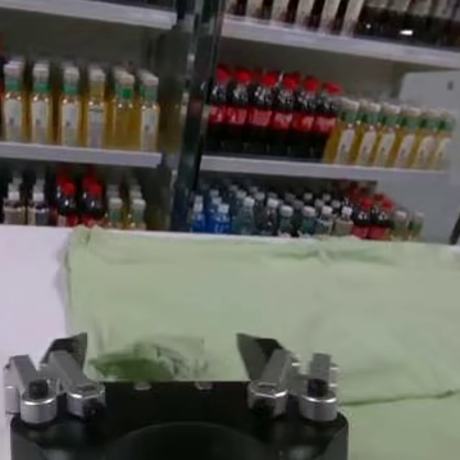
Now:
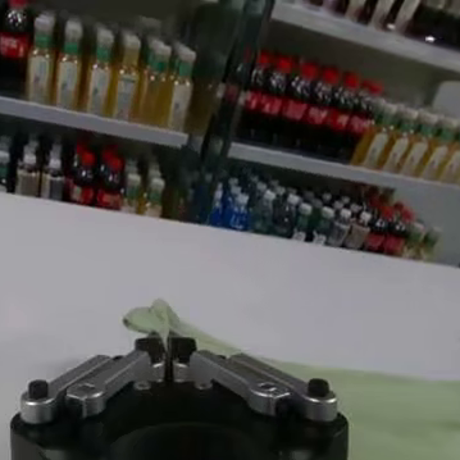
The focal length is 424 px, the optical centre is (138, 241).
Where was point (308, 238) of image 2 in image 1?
[292, 237]
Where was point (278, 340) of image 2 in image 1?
[216, 324]
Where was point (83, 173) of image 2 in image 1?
[66, 202]
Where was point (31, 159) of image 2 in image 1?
[15, 195]
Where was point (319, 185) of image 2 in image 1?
[299, 186]
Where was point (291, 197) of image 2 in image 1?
[271, 201]
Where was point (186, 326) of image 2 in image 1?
[127, 320]
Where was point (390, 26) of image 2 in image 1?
[338, 29]
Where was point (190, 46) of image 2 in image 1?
[153, 72]
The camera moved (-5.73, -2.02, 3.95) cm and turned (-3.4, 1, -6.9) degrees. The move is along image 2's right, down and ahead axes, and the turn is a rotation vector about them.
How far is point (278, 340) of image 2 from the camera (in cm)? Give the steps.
In image 1: (216, 324)
Lens distortion: small
Without the rotation = (216, 324) rotated by (3.4, -1, 6.9) degrees = (199, 306)
Shift in x = 199 - 278 = -79 px
Pixels from centre = 199 - 138 = 61 px
Depth = (focal length · move right - pixels from centre · move ahead) / shift = (424 · (-5.73) - 61 · 3.95) / (-79) = (-2429.52 - 240.95) / (-79) = -2670.47 / (-79) = 33.8 cm
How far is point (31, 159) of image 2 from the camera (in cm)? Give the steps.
In image 1: (15, 195)
Lens distortion: small
Without the rotation = (15, 195) rotated by (3.4, -1, 6.9) degrees = (14, 154)
Shift in x = 14 - 31 = -17 px
Pixels from centre = 14 - 138 = -124 px
Depth = (focal length · move right - pixels from centre · move ahead) / shift = (424 · (-5.73) - (-124) · 3.95) / (-17) = (-2429.52 - (-489.8)) / (-17) = -1939.72 / (-17) = 114.1 cm
